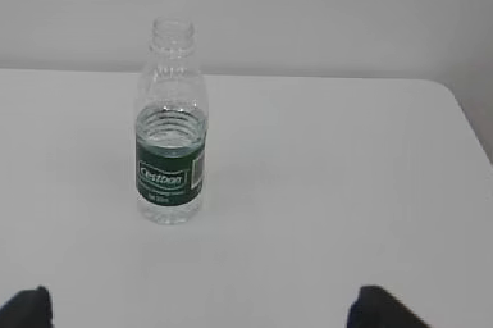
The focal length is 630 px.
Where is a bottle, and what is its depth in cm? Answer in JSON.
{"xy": [170, 123], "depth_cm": 48.2}
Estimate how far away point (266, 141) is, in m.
0.64
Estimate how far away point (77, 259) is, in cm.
50.9
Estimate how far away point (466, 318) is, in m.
0.48
